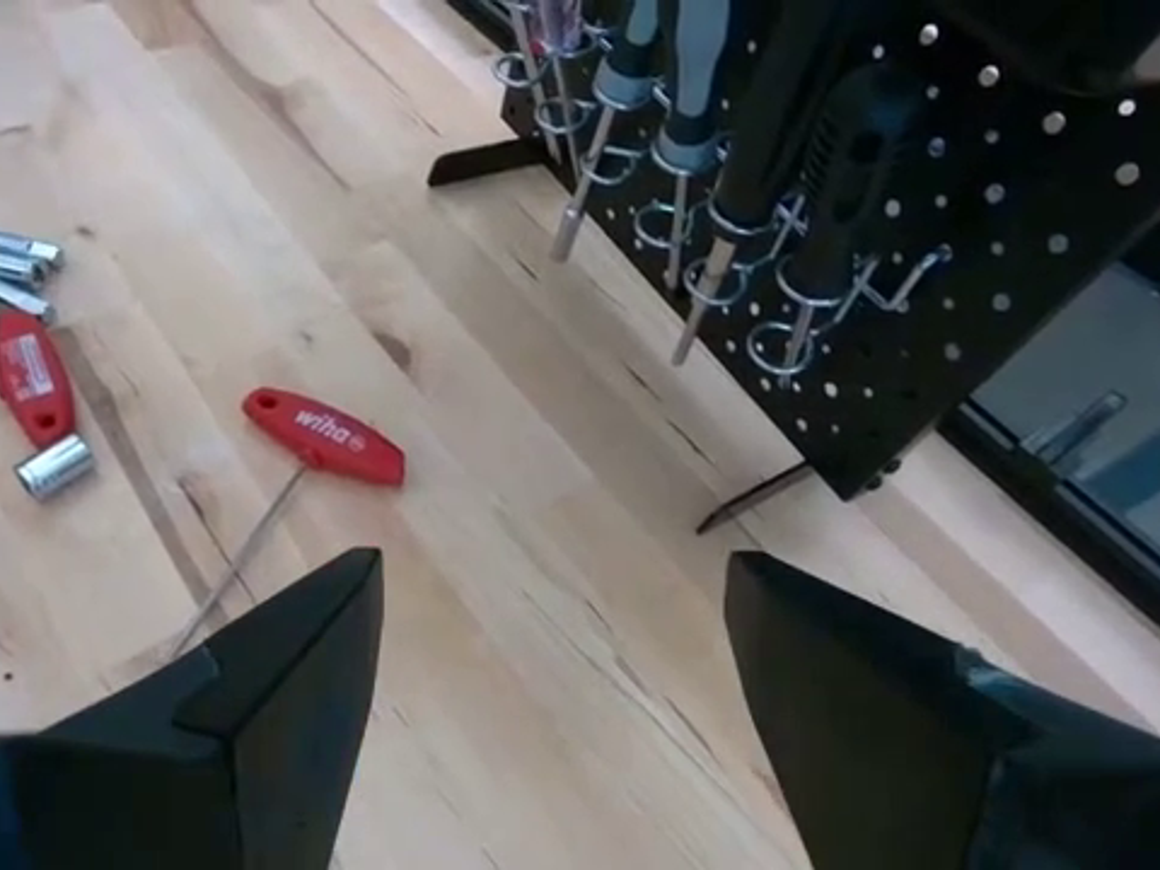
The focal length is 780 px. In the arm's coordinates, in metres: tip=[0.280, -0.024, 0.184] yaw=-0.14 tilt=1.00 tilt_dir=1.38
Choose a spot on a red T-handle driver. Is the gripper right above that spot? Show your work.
Red T-handle driver: at (332, 443)
Going straight down, the gripper lands at: (470, 829)
Offset right in the picture ≈ -0.062 m
Offset up in the picture ≈ 0.144 m
Picture right, in the arm's axes = (cos(yaw), sin(yaw)) = (cos(-0.14), sin(-0.14)) = (0.990, -0.140)
Picture up, in the arm's axes = (-sin(yaw), cos(yaw)) = (0.140, 0.990)
Move = offset right × picture right + offset up × picture up = -0.062 × (0.990, -0.140) + 0.144 × (0.140, 0.990) = (-0.041, 0.151) m
New position = tip + move = (0.280, -0.024) + (-0.041, 0.151) = (0.239, 0.127) m
Distance to move = √((-0.041)² + 0.151²) = 0.156 m
Lined up (within 0.02 m)? 0.156 ≥ 0.02, so no
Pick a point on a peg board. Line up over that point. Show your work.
Peg board: at (1047, 172)
Going straight down, the gripper lands at: (470, 829)
Offset right in the picture ≈ 0.167 m
Offset up in the picture ≈ 0.159 m
Picture right, in the arm's axes = (cos(yaw), sin(yaw)) = (cos(-0.14), sin(-0.14)) = (0.990, -0.140)
Picture up, in the arm's axes = (-sin(yaw), cos(yaw)) = (0.140, 0.990)
Move = offset right × picture right + offset up × picture up = 0.167 × (0.990, -0.140) + 0.159 × (0.140, 0.990) = (0.188, 0.134) m
New position = tip + move = (0.280, -0.024) + (0.188, 0.134) = (0.468, 0.110) m
Distance to move = √(0.188² + 0.134²) = 0.231 m
Lined up to begin with (within 0.02 m)? 0.231 ≥ 0.02, so no
